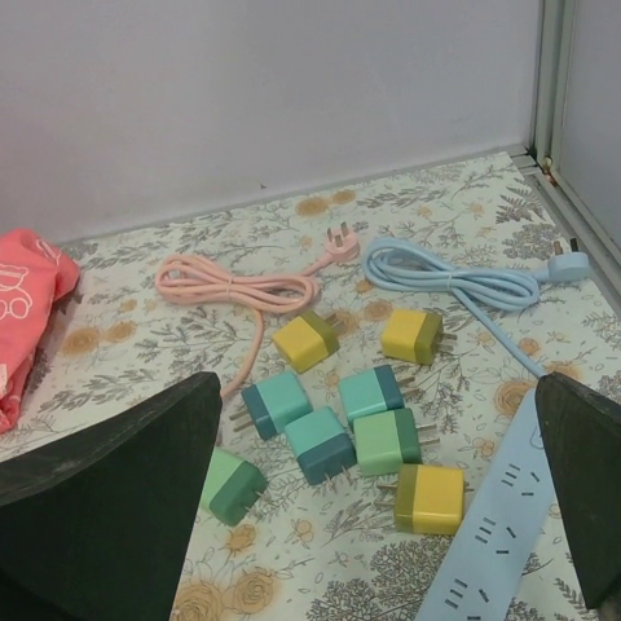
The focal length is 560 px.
[request] Along the gripper's pointing direction, would the blue power strip lie beyond a 4 inches advance?
[reply] no
[request] In which lateral direction, left or right, does the blue power strip sit relative to the gripper? Tell me briefly.
[reply] The blue power strip is positioned to the gripper's right.
